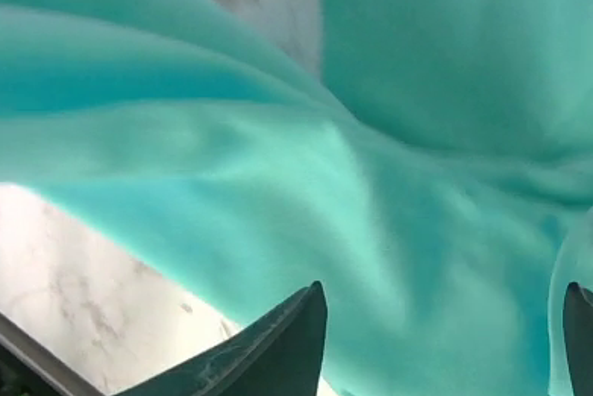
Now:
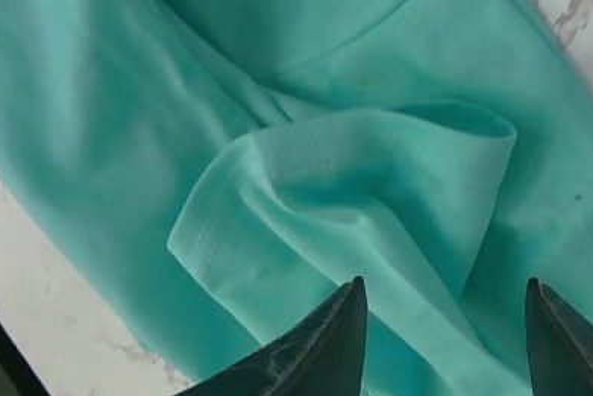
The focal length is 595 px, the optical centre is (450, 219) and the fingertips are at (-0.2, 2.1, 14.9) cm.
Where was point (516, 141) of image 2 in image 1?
out of view
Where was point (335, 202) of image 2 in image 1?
out of view
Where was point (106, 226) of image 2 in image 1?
[477, 388]
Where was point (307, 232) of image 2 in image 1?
out of view
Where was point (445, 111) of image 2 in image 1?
out of view
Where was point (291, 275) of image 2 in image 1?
out of view
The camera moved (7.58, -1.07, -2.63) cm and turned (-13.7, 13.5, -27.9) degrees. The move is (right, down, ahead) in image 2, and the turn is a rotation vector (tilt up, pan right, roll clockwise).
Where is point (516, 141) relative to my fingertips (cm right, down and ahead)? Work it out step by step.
In image 1: out of view, so can't triangulate
Estimated depth ≈ 19.6 cm
Right of the camera = (x - centre x) · depth / focal length = (516 - 450) · 19.6 / 595 = 2.2 cm
Down from the camera = (y - centre y) · depth / focal length = (141 - 219) · 19.6 / 595 = -2.6 cm
Offset = (right, down, depth) - fingertips = (2.2, -2.6, 19.6) - (-0.2, 2.1, 14.9) = (2.4, -4.7, 4.7) cm
Would the fingertips close on that exact spot? no
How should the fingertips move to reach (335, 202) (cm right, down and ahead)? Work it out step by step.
In image 1: out of view, so can't triangulate
Estimated depth ≈ 19.2 cm
Right of the camera = (x - centre x) · depth / focal length = (335 - 450) · 19.2 / 595 = -3.7 cm
Down from the camera = (y - centre y) · depth / focal length = (202 - 219) · 19.2 / 595 = -0.5 cm
Offset = (right, down, depth) - fingertips = (-3.7, -0.5, 19.2) - (-0.2, 2.1, 14.9) = (-3.5, -2.6, 4.3) cm
Would the fingertips close on that exact spot? no
